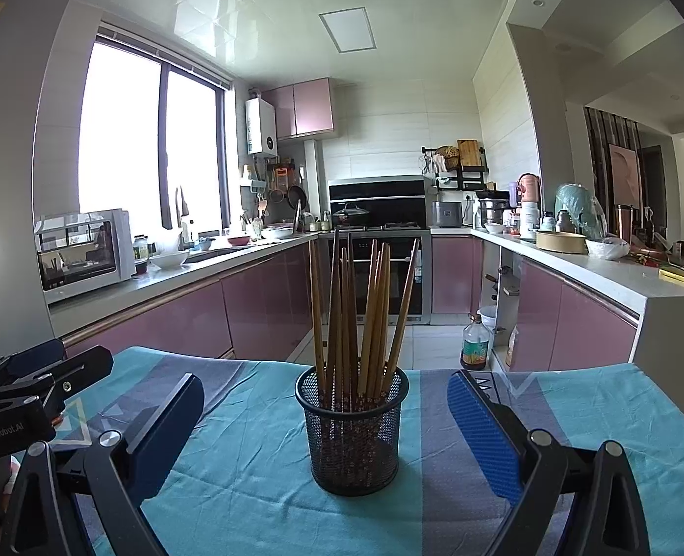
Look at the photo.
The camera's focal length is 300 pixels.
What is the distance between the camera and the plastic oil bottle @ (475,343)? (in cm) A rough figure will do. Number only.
160
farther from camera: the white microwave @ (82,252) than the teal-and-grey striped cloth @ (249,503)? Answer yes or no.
Yes
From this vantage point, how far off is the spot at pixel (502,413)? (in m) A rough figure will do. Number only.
0.08
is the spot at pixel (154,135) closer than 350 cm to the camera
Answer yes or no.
Yes
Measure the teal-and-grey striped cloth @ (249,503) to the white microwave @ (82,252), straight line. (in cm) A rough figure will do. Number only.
88
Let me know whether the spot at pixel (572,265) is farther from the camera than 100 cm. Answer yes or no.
No
